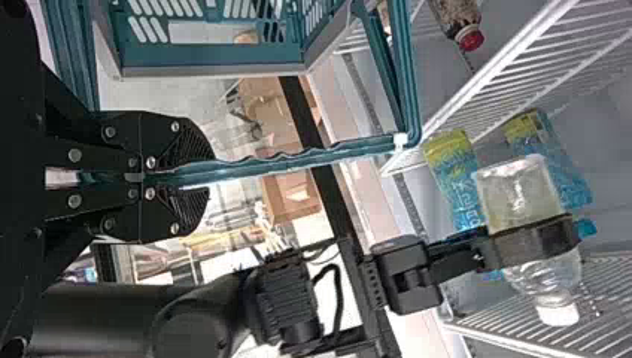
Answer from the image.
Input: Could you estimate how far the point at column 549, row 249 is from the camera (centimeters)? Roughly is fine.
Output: Looks like 25 cm.
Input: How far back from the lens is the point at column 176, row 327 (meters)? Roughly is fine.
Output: The point at column 176, row 327 sits about 0.25 m away.
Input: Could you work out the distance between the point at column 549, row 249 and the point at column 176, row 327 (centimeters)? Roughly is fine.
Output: About 30 cm apart.
